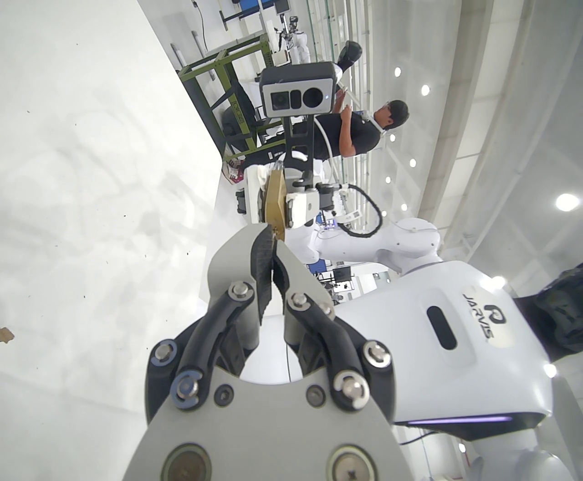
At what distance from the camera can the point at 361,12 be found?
12.575 feet

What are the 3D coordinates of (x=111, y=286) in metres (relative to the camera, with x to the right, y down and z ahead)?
(-0.192, 0.051, 0.247)

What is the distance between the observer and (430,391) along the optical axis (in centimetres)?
30.4

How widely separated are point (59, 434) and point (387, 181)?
6.545 m

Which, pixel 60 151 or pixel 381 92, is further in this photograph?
pixel 381 92

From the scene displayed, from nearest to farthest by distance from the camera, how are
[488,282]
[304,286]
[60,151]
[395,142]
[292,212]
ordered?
1. [304,286]
2. [292,212]
3. [60,151]
4. [488,282]
5. [395,142]

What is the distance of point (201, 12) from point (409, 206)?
5306 mm

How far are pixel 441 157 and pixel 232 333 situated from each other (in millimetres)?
5326

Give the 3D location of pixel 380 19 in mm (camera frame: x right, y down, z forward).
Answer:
(1998, -4271, 3823)

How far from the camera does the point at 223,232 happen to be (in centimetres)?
209.0

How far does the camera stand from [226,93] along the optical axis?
4.795ft

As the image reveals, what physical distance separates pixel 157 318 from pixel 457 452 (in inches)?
263.31

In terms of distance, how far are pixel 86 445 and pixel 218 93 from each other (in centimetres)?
296.8

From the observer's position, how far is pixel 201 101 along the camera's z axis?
5.215ft

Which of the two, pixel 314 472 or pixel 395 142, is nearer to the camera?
pixel 314 472

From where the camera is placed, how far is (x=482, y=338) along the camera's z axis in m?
0.293

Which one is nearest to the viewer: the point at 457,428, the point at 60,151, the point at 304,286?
the point at 304,286

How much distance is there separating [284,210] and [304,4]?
20.446 ft

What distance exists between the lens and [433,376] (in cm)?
30.7

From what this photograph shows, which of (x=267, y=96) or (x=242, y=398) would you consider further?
(x=267, y=96)

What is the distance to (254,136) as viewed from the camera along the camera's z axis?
1.811 m

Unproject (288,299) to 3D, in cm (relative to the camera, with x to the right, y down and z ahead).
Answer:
(0.5, 2.3, 8.9)

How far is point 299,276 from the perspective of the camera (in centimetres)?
10.2
